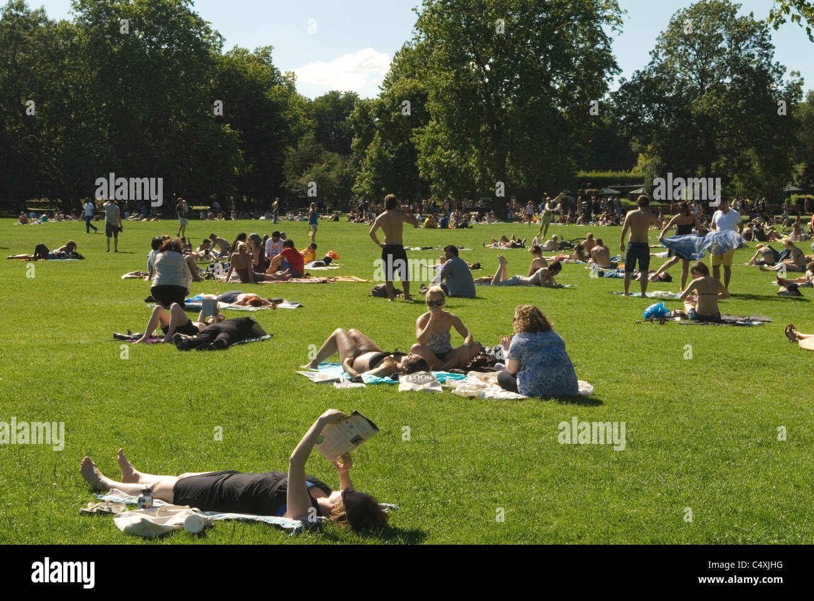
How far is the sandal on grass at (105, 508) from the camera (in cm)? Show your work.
Edges: (79, 509), (126, 507)
True span ≈ 32.0 cm
Span in the image = √((126 − 79)² + (509 − 507)²) = 47 px
Focal length ≈ 950 px
Distance from the camera = focal length × true span / span in the image = 950 × 32.0 / 47 = 646.8 cm
